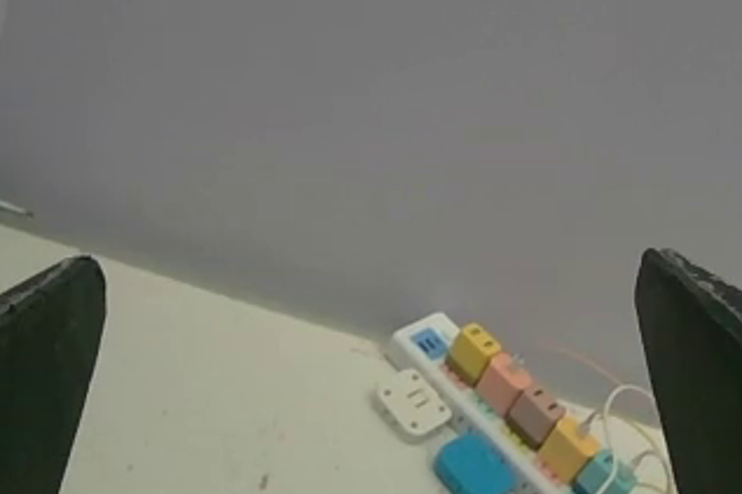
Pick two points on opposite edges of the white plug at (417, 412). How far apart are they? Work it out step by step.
Physical span ≈ 6.9 cm
Endpoints: (386, 377), (434, 431)
Apparent span = √((434 - 386)² + (431 - 377)²) = 72 px
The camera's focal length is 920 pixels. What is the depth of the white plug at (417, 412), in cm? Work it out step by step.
Distance from the camera = focal length · physical span / apparent span = 920 · 6.9 / 72 = 88.2 cm
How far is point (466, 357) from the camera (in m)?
0.883
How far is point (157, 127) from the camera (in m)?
0.865
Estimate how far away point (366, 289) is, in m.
0.947
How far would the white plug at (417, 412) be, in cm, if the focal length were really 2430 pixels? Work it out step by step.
Distance from the camera = focal length · physical span / apparent span = 2430 · 6.9 / 72 = 232.9 cm
